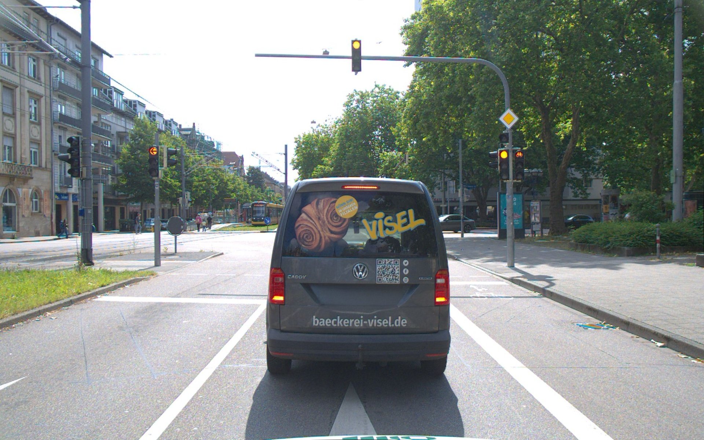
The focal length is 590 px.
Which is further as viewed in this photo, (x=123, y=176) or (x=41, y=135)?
(x=123, y=176)

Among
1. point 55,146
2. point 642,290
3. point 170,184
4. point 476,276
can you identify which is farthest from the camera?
point 170,184

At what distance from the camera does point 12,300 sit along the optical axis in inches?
356

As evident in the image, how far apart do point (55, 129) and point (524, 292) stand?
53.3 metres

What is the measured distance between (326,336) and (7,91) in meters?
50.6

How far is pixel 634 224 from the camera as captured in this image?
19.3 metres

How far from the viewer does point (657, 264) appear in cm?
1502

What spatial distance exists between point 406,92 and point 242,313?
32.0 metres

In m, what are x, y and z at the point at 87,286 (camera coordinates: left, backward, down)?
(4.81, -10.54, 1.20)

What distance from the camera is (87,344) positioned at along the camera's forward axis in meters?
6.79

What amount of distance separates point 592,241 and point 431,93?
15594 mm

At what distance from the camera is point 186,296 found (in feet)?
35.1

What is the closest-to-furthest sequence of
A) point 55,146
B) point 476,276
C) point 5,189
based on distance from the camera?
1. point 476,276
2. point 5,189
3. point 55,146

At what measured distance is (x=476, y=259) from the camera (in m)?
19.4

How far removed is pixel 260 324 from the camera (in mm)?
8287

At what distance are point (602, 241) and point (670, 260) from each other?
13.5ft

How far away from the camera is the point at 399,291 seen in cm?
503

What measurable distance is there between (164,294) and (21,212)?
43612 mm

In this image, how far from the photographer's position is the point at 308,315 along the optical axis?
16.3ft

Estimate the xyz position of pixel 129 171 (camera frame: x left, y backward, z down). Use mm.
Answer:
(28639, -74177, -5336)

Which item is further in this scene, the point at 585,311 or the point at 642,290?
the point at 642,290

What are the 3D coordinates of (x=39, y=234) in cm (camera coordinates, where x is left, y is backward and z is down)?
(2714, -5051, 151)
